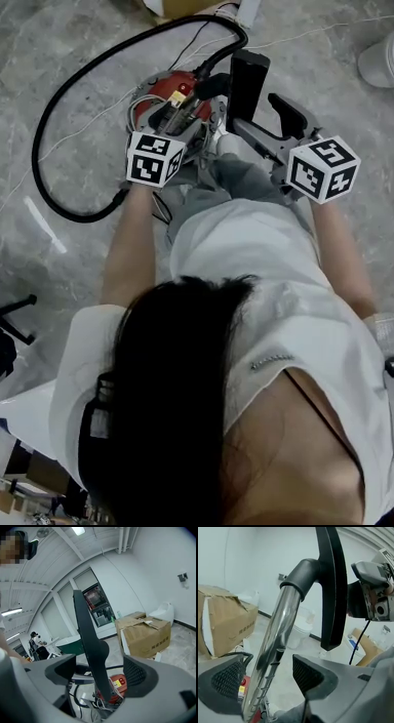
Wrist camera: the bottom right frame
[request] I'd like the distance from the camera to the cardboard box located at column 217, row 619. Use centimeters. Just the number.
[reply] 39.8
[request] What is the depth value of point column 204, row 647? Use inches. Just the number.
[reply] 14.9
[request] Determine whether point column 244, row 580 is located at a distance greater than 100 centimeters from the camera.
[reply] Yes.
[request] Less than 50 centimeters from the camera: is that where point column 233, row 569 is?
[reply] No.
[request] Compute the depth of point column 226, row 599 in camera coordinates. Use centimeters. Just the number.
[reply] 43.3
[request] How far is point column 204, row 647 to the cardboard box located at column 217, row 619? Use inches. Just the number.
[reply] 11.9
